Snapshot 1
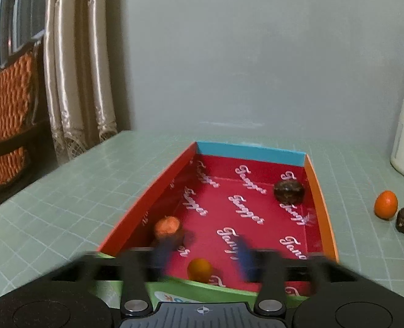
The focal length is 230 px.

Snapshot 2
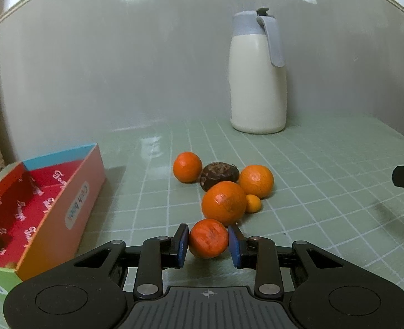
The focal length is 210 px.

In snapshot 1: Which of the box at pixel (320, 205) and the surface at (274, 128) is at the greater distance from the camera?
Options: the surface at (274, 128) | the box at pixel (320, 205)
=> the surface at (274, 128)
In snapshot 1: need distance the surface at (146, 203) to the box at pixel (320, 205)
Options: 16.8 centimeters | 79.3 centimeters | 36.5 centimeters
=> 16.8 centimeters
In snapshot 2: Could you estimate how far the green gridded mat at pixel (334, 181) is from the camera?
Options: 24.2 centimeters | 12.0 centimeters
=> 24.2 centimeters
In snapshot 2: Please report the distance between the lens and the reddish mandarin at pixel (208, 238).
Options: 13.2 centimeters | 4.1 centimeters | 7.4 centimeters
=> 13.2 centimeters
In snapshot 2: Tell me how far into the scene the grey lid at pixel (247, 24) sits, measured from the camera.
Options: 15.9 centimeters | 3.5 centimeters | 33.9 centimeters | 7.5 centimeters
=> 33.9 centimeters
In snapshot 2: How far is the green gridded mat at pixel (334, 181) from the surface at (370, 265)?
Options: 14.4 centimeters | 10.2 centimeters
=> 14.4 centimeters
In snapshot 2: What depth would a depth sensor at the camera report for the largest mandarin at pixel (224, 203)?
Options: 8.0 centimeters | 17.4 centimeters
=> 17.4 centimeters
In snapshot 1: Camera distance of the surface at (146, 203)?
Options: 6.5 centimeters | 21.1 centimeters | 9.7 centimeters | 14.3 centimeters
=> 21.1 centimeters
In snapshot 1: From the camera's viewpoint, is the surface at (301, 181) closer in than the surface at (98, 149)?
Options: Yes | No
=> Yes
